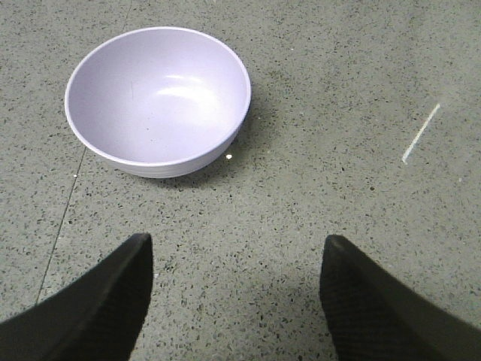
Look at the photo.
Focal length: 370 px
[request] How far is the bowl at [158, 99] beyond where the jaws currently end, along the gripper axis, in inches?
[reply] That'd be 8.8 in.
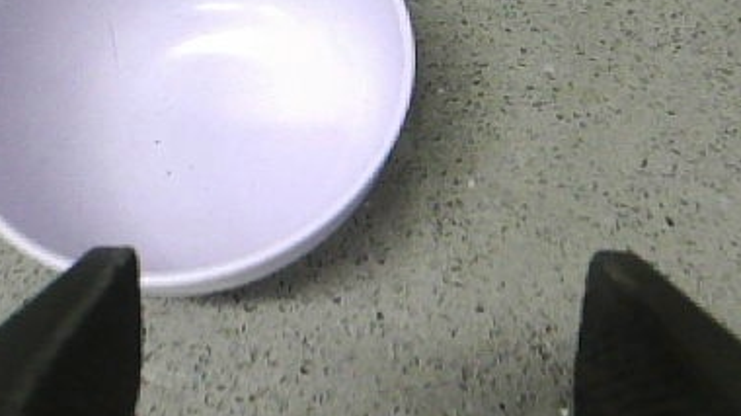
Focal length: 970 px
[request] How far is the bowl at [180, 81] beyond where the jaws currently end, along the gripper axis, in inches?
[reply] That'd be 8.0 in.
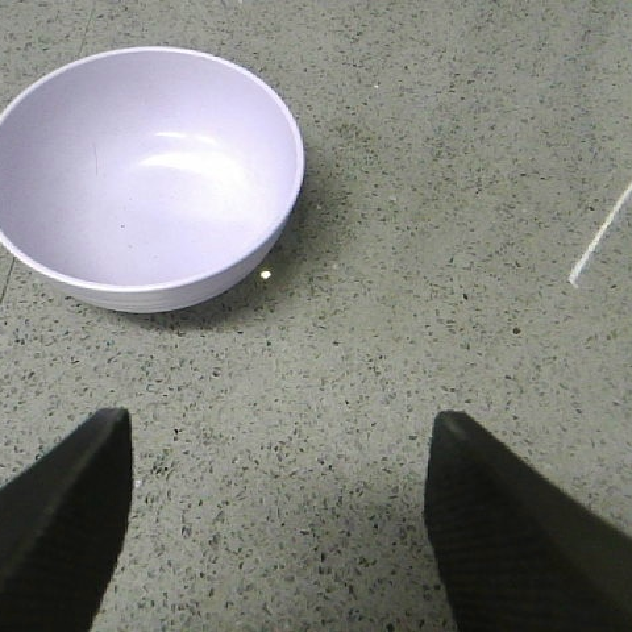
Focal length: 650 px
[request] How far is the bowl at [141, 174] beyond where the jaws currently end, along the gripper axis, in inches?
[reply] That'd be 8.8 in.
